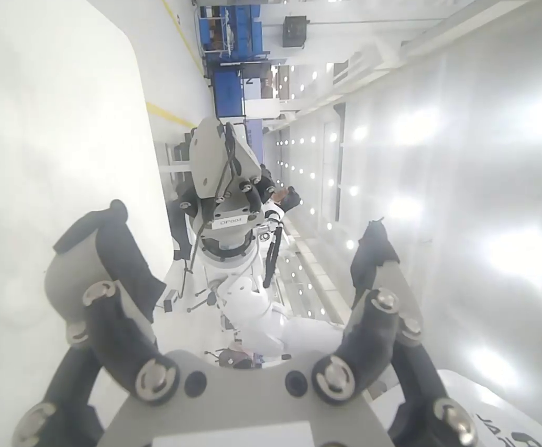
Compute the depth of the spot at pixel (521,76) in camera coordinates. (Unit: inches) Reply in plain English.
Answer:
The estimated depth of the spot at pixel (521,76) from the camera is 125.2 in.
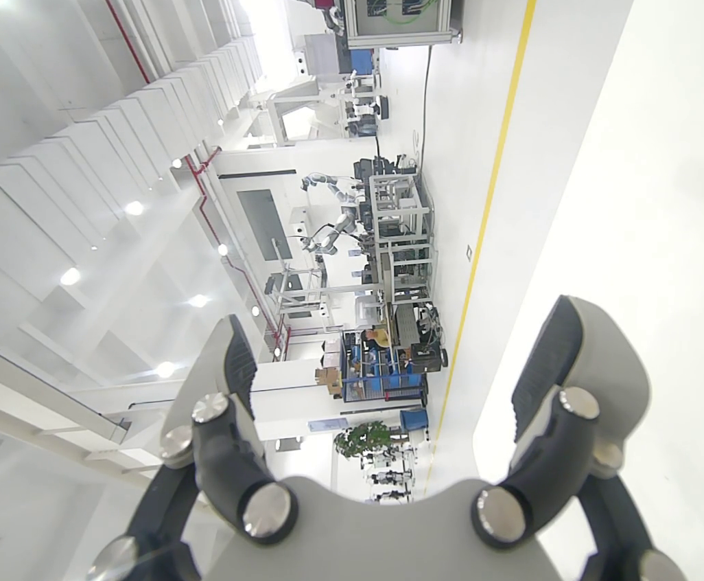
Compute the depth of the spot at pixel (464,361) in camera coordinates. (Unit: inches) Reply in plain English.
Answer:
The estimated depth of the spot at pixel (464,361) from the camera is 122.5 in.
